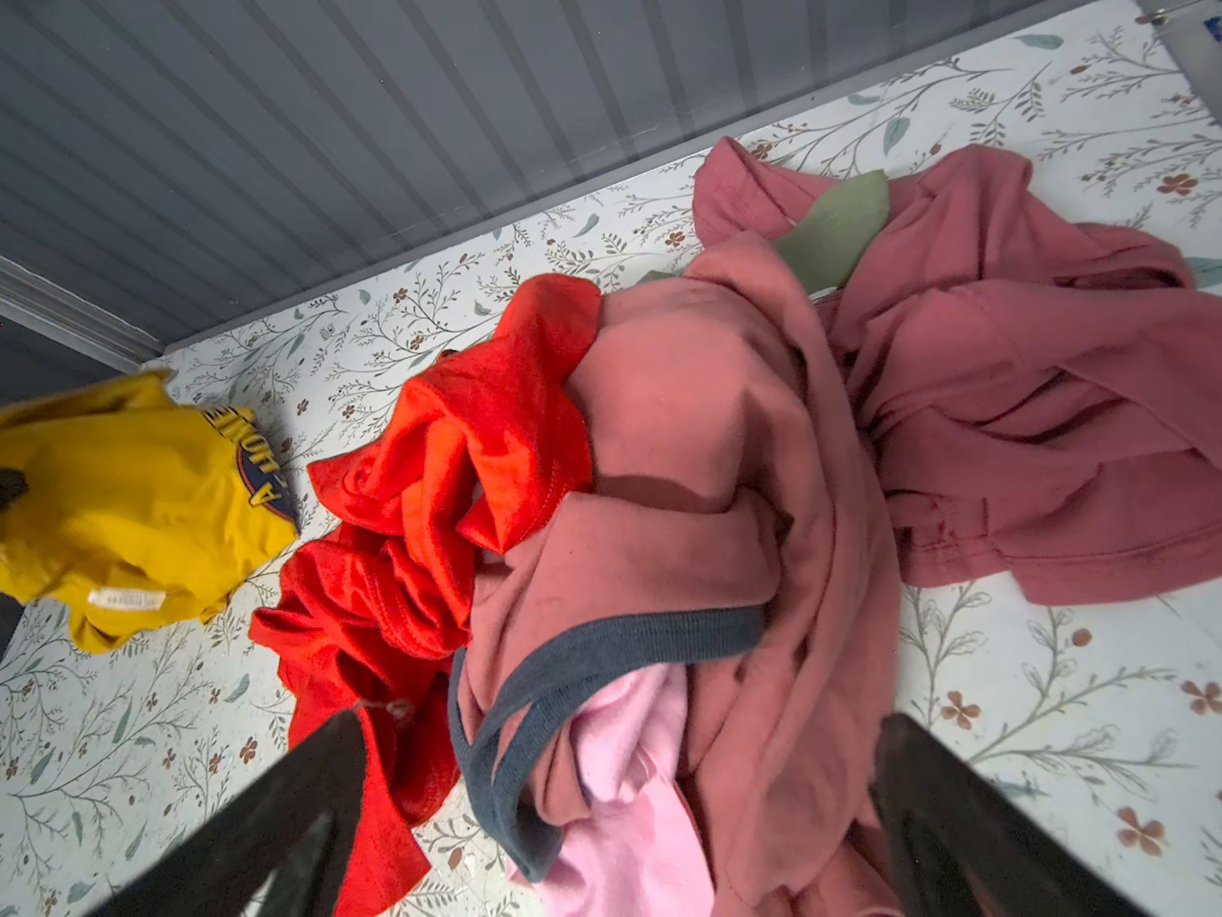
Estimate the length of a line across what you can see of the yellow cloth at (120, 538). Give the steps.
True size ≈ 19.8 cm
Edges: (76, 391), (148, 629)
Apparent size = √((148 − 76)² + (629 − 391)²) = 249 px
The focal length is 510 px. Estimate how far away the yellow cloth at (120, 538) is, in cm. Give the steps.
Depth = focal length × true size ÷ apparent size = 510 × 19.8 ÷ 249 = 40.6 cm
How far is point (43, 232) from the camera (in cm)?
58.6
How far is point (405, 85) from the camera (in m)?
0.44
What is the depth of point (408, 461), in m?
0.21
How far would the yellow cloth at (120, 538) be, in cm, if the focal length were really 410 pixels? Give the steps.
Depth = focal length × true size ÷ apparent size = 410 × 19.8 ÷ 249 = 32.6 cm
